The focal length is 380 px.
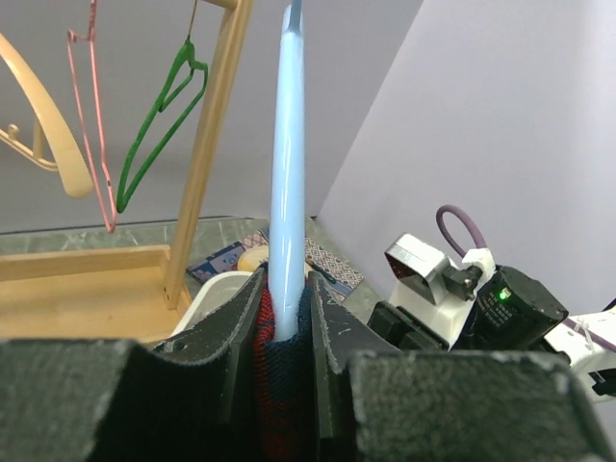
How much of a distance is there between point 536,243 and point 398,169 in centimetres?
38.6

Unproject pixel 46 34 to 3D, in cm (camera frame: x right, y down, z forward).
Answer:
(-41.1, -31.5, 59.0)

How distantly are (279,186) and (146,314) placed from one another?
0.664 metres

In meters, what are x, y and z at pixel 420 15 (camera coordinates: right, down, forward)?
(0.287, -0.550, 0.943)

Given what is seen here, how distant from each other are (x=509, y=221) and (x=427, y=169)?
23.7cm

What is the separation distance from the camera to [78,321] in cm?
64.9

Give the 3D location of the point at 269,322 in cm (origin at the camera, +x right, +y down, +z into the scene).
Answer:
(-1.1, 2.8, 11.7)

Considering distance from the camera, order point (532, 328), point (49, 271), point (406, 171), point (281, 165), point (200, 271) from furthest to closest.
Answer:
point (406, 171) → point (200, 271) → point (49, 271) → point (532, 328) → point (281, 165)

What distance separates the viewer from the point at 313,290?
126mm

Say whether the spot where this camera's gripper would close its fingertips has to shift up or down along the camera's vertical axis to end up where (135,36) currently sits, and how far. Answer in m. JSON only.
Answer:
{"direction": "up", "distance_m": 0.368}

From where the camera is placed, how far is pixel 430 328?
0.285 m

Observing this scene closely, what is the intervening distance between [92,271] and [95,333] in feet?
0.493

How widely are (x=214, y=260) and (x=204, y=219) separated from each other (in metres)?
0.178

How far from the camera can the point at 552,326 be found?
285mm

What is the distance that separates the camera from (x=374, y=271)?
1094 millimetres

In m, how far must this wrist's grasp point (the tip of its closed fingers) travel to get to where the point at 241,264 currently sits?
0.783

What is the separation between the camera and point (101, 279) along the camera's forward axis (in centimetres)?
73.7

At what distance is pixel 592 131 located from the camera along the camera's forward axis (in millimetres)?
687

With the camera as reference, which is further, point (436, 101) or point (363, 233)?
point (363, 233)

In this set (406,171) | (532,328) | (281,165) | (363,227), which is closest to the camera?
(281,165)

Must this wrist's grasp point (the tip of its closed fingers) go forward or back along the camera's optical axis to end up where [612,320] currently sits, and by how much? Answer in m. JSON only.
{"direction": "forward", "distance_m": 0.268}

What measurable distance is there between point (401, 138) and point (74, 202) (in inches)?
31.54

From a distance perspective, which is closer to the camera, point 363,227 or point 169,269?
point 169,269

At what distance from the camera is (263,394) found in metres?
0.104

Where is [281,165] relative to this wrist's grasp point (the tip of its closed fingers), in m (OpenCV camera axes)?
(-0.004, -0.045, 0.000)

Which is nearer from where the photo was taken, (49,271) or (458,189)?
(49,271)

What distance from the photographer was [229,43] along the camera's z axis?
48.7cm
